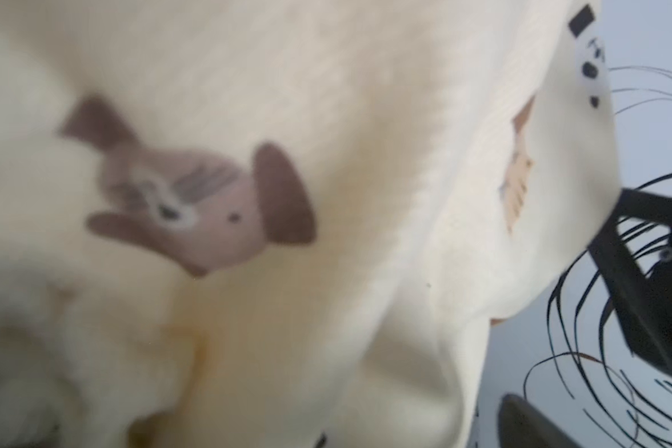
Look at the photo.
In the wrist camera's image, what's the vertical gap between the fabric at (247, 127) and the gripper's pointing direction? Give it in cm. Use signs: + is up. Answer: 6.9
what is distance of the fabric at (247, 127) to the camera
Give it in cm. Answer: 5.4
